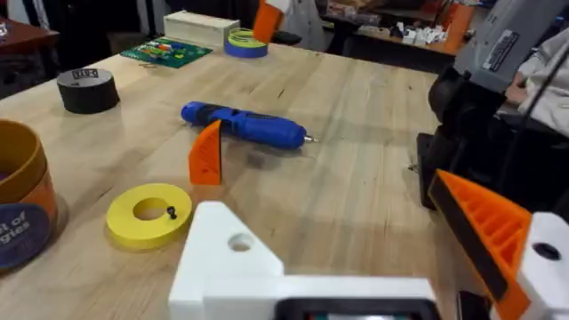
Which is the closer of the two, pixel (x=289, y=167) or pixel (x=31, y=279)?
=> pixel (x=31, y=279)
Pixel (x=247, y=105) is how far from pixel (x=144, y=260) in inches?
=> 14.7 inches
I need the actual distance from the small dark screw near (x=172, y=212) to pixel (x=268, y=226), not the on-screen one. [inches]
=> 4.2 inches
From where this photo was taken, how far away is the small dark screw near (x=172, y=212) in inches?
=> 13.7 inches
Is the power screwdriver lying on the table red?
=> No, it's blue.
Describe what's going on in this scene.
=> A light wooden table holds a blue power screwdriver, rolls of tape, a green circuit board and an orange wedge-shaped piece. White and orange gripper parts show at the edge of the view, and a grey and black robot arm stands on the right. The background is a cluttered room with someone partly visible at the right.
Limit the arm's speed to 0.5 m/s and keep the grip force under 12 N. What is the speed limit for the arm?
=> 0.5 m/s
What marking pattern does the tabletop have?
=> Light wood grain.
